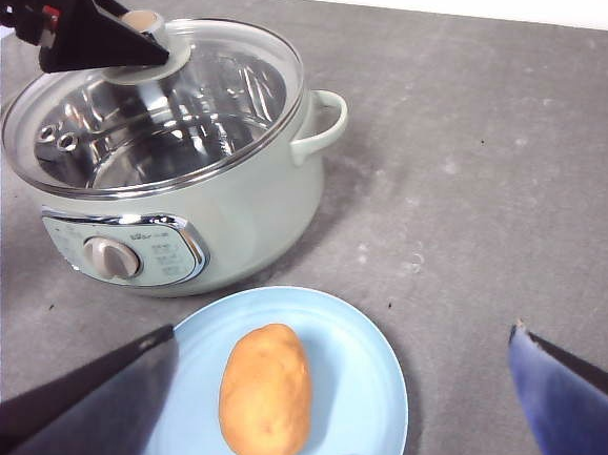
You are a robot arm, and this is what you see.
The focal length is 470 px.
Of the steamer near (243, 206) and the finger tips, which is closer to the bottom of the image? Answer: the finger tips
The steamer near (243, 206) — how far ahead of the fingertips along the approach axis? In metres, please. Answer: 0.224
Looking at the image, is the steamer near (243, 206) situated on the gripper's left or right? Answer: left
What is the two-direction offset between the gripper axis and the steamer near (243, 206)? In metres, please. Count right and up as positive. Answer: [-0.075, -0.027]
